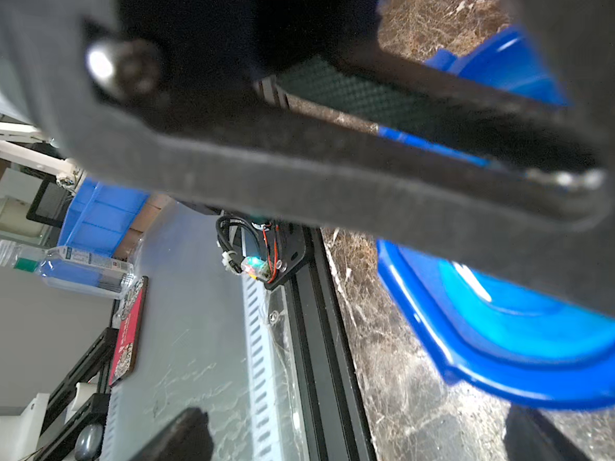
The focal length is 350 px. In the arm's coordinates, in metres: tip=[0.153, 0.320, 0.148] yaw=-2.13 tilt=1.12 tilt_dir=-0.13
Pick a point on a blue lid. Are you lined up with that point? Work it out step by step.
Blue lid: at (530, 347)
Where the gripper would land, going straight down: (525, 429)
Offset right in the image ~ 0.049 m
Offset up in the image ~ 0.013 m
Image right, in the arm's axes = (cos(yaw), sin(yaw)) = (cos(-2.13), sin(-2.13)) = (-0.531, -0.848)
Image up, in the arm's axes = (-sin(yaw), cos(yaw)) = (0.848, -0.531)
Move = offset right * image right + offset up * image up = 0.049 * (-0.531, -0.848) + 0.013 * (0.848, -0.531) = (-0.015, -0.048) m
Target = tip + move = (0.153, 0.320) + (-0.015, -0.048) = (0.138, 0.272) m
Distance to move = sqrt((-0.015)**2 + (-0.048)**2) = 0.050 m
Lined up (within 0.02 m)? 0.050 >= 0.02, so no
